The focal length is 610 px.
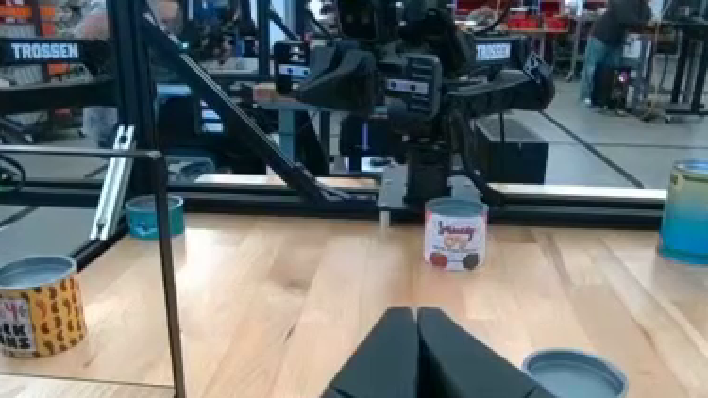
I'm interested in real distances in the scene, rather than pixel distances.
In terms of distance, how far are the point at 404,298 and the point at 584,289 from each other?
0.568 ft

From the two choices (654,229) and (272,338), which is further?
(654,229)

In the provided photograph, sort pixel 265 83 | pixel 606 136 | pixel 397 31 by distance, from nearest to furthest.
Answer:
pixel 397 31, pixel 265 83, pixel 606 136

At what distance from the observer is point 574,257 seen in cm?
64.6

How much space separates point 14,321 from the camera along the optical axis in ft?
1.443

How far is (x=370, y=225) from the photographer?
2.425 feet

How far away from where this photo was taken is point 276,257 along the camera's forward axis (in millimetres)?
638

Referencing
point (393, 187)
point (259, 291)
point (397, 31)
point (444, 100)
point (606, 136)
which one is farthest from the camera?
point (606, 136)

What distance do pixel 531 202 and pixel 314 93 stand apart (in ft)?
1.220

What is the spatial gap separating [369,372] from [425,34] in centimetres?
59.8

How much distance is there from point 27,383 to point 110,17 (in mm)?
500

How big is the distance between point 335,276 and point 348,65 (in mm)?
202

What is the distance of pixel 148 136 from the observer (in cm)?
77.3

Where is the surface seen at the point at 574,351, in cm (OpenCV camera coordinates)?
(14.8, 10.2, 39.9)

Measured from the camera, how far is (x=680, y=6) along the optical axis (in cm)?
414.9

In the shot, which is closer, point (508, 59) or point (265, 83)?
point (508, 59)

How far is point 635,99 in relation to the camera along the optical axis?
4.146 metres

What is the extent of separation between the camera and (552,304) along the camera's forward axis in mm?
539

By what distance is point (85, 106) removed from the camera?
80.0 centimetres

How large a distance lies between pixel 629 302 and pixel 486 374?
0.527 m

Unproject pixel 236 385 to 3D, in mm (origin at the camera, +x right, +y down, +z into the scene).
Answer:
(-81, 130, 416)

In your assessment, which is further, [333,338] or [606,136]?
[606,136]

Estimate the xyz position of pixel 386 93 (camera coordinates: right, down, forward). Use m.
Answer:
(0.031, -0.101, 0.594)
